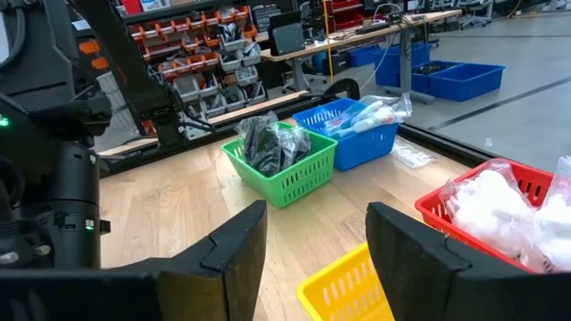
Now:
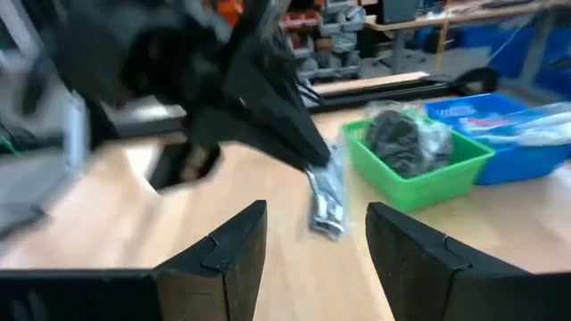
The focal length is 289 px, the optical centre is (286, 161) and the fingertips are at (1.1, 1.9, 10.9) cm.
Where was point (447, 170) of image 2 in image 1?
[301, 163]
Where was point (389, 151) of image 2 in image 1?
[258, 158]
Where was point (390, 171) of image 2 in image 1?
[258, 174]
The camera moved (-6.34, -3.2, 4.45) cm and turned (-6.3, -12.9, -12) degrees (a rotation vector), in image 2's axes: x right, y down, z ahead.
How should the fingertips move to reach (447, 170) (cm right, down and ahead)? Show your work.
Same point in image 1: (301, 163)
Lens distortion: small
Without the rotation = (301, 163) rotated by (6.3, 12.9, 12) degrees = (371, 141)
Shift in x = 371 - 447 = -76 px
Pixels from centre = 371 - 286 = 85 px
Depth = (focal length * move right - pixels from centre * move ahead) / shift = (289 * (-6.34) - 85 * 4.45) / (-76) = (-1832.26 - 378.25) / (-76) = -2210.51 / (-76) = 29.1 cm
Right of the camera = (x - centre x) * depth / focal length = (447 - 286) * 29.1 / 289 = 16.2 cm
Down from the camera = (y - centre y) * depth / focal length = (170 - 161) * 29.1 / 289 = 0.9 cm
From the fingertips = (right, down, depth) - fingertips = (16.2, 0.9, 29.1) - (1.1, 1.9, 10.9) = (15.1, -1.0, 18.2) cm
Would closing now pinch that exact spot? no
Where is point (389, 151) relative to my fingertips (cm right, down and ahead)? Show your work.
Same point in image 1: (258, 158)
Lens distortion: small
Without the rotation = (258, 158) rotated by (6.3, 12.9, 12) degrees = (328, 127)
Shift in x = 328 - 389 = -61 px
Pixels from centre = 328 - 286 = 42 px
Depth = (focal length * move right - pixels from centre * move ahead) / shift = (289 * (-6.34) - 42 * 4.45) / (-61) = (-1832.26 - 186.9) / (-61) = -2019.16 / (-61) = 33.1 cm
Right of the camera = (x - centre x) * depth / focal length = (389 - 286) * 33.1 / 289 = 11.8 cm
Down from the camera = (y - centre y) * depth / focal length = (151 - 161) * 33.1 / 289 = -1.1 cm
From the fingertips = (right, down, depth) - fingertips = (11.8, -1.1, 33.1) - (1.1, 1.9, 10.9) = (10.7, -3.0, 22.2) cm
Would closing now pinch that exact spot? no
